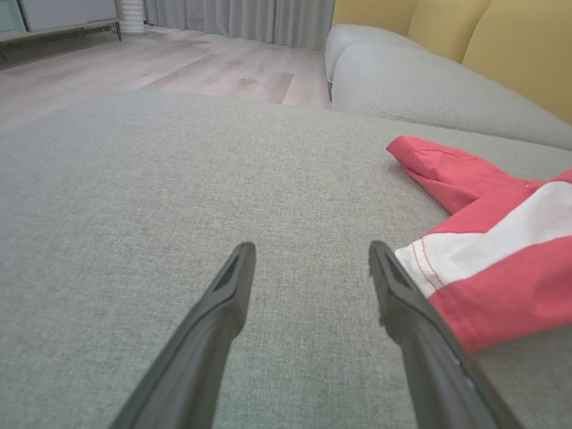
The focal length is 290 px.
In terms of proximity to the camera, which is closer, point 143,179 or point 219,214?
point 219,214

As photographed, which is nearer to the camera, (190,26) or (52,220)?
(52,220)

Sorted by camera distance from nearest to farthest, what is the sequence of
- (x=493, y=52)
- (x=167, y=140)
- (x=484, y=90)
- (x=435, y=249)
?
1. (x=435, y=249)
2. (x=167, y=140)
3. (x=484, y=90)
4. (x=493, y=52)

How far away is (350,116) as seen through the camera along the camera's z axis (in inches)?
15.30

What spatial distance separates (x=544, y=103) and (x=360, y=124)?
2.846 feet

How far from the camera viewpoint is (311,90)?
1.910 meters

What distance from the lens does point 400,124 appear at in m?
0.385

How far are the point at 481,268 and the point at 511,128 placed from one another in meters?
0.597

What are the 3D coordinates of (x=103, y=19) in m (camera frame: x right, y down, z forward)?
(-1.348, -1.446, 2.256)

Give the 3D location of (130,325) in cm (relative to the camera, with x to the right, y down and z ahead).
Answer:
(-7.8, 5.6, 14.8)

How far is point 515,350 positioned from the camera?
0.428 ft

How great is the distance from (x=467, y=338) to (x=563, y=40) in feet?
3.768

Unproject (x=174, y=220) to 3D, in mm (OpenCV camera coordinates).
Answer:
(-74, 4, 202)

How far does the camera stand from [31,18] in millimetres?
1664

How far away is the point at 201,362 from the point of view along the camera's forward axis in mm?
64

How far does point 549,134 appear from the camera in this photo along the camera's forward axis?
0.558m

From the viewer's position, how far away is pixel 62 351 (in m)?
0.137

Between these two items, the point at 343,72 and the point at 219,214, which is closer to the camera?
the point at 219,214

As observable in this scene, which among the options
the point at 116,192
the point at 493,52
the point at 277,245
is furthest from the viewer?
the point at 493,52

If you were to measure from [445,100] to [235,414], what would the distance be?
689 mm

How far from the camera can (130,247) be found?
183mm

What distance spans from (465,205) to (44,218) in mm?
291

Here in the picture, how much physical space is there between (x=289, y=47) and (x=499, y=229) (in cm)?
364.9
